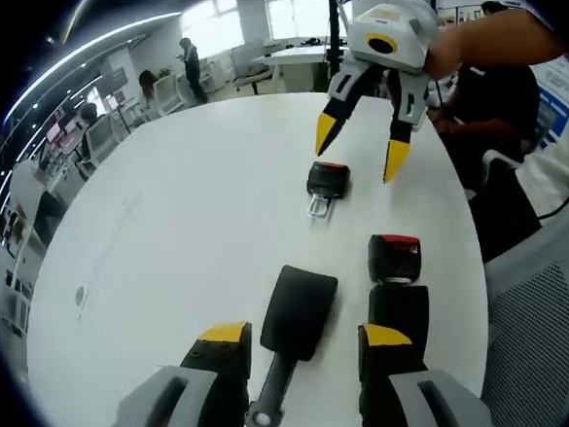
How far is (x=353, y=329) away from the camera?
157mm

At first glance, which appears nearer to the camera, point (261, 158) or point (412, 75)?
point (412, 75)

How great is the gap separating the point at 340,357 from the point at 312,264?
3.85 inches

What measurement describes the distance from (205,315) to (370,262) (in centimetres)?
17.4

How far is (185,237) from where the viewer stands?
9.74 inches

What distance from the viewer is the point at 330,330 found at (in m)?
0.16

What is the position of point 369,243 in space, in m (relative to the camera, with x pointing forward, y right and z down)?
(0.198, 0.087, 0.031)

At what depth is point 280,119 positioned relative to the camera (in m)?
0.44

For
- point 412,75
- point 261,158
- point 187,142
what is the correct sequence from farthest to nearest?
point 187,142 → point 261,158 → point 412,75

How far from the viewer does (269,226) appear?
24.3 centimetres

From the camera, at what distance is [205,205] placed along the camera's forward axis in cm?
28.2

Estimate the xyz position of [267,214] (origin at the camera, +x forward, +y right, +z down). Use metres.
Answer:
(0.255, -0.020, 0.001)

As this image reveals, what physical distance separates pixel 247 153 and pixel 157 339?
12.57 inches

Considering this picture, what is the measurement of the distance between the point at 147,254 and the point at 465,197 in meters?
0.48

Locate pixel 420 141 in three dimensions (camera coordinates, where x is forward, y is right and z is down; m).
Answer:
(0.336, 0.274, -0.153)

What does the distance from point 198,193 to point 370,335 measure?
29.7 centimetres

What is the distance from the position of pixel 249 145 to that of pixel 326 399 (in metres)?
0.39

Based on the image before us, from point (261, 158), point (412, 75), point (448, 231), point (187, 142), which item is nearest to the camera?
point (412, 75)

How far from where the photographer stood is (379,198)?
0.25 metres

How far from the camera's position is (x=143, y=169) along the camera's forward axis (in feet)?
1.32

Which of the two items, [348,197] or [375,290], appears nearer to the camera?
[375,290]

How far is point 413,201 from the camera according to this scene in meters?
0.24

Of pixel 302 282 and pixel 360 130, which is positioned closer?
pixel 302 282
